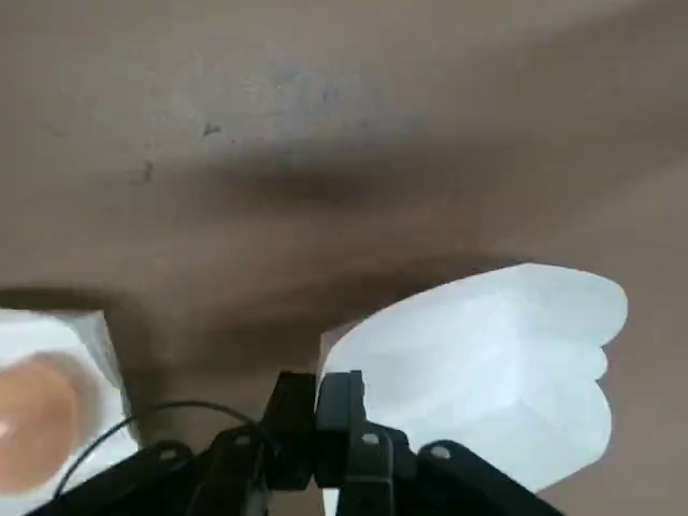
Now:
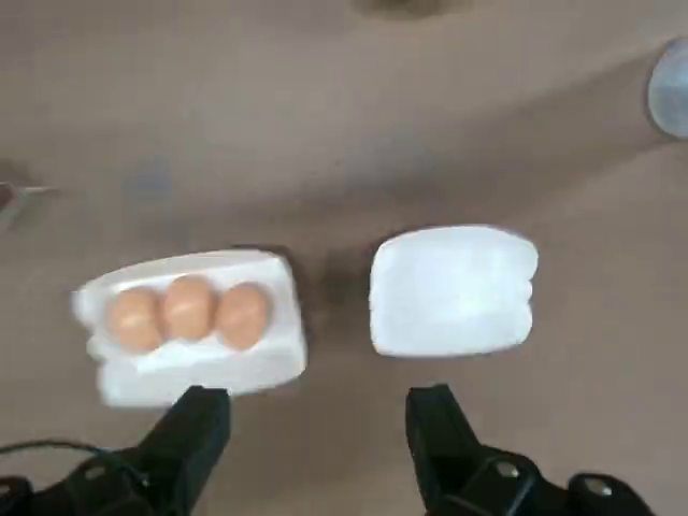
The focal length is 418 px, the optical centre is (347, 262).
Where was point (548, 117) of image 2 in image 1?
[605, 62]
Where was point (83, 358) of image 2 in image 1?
out of view
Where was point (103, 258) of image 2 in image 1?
out of view
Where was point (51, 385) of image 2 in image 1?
out of view
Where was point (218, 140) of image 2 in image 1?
out of view
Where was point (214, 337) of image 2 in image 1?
out of view
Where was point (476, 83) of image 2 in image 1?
out of view
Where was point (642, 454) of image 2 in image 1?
out of view
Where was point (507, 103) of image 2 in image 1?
[535, 31]
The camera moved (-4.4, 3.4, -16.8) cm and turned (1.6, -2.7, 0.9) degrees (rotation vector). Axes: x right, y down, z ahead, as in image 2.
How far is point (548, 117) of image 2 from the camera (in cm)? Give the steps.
Match in image 1: (605, 62)
Lens distortion: small
With the camera's turn undone = (605, 62) rotated by (-1.6, 2.7, -0.9) degrees = (626, 66)
Disparity in x = 626 - 548 = 78 px
Pixels from centre = 626 - 347 = 279 px
Depth = (focal length * move right - pixels from centre * move ahead) / disparity = (418 * (-4.4) - 279 * (-16.8)) / 78 = (-1839.2 - (-4687.2)) / 78 = 2848 / 78 = 36.5 cm
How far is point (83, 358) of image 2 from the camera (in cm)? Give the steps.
Match in image 1: out of view, so can't triangulate
Depth by eye ~ 37.2 cm
